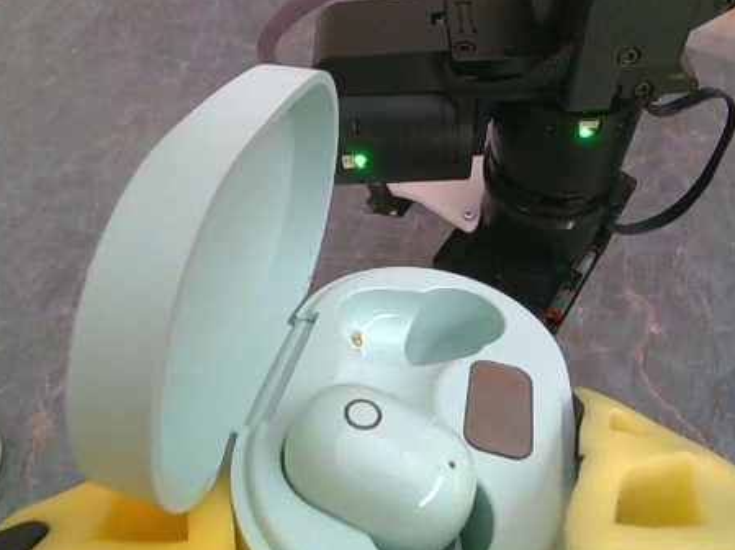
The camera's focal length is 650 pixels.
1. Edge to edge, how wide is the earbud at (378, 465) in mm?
13
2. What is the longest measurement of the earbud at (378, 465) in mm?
20
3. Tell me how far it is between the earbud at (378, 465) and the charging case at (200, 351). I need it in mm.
25
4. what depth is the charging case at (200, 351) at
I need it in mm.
75
